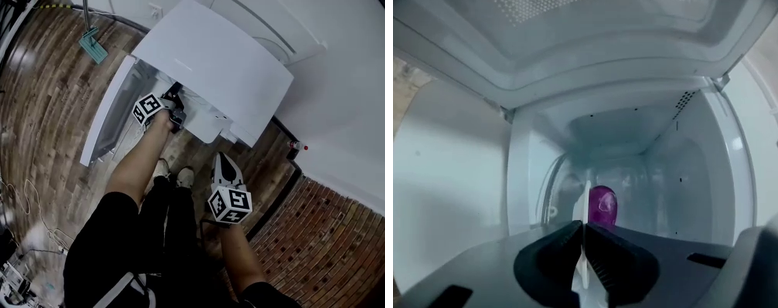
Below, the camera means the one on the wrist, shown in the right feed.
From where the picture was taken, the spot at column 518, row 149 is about 106 millimeters away.
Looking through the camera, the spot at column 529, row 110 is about 115 millimeters away.
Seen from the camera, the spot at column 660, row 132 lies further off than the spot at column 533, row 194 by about 101 millimeters.
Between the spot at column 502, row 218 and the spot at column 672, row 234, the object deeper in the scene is the spot at column 672, row 234.
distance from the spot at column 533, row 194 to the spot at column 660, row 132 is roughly 231 millimeters
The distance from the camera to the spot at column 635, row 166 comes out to 334 millimeters.
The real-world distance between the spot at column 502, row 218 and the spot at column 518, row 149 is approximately 75 millimeters.
